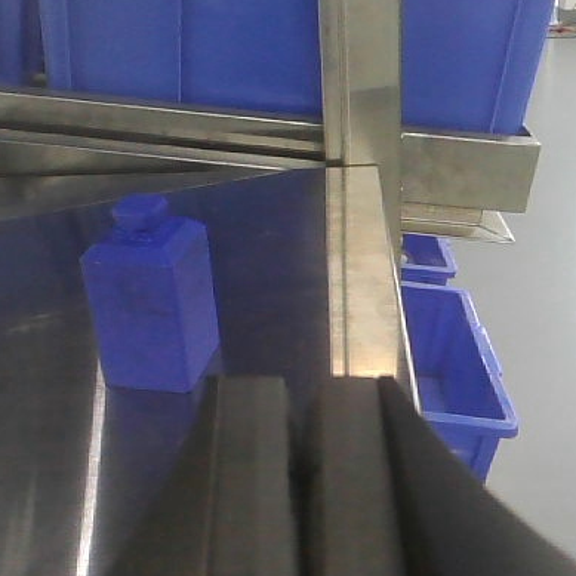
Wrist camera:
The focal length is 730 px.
The blue block at (148, 277) or the deep bin at (188, 15): which one is farther away from the camera?
The deep bin

Wider than 3.8 inches? I mean the blue block at (148, 277).
No

What distance separates the blue bin at (465, 400) from the camera in inches? No need to be exact.
43 inches

Need to know how long the blue block at (148, 277) is before moving on. Measure in inches. No need to be exact.
4 inches

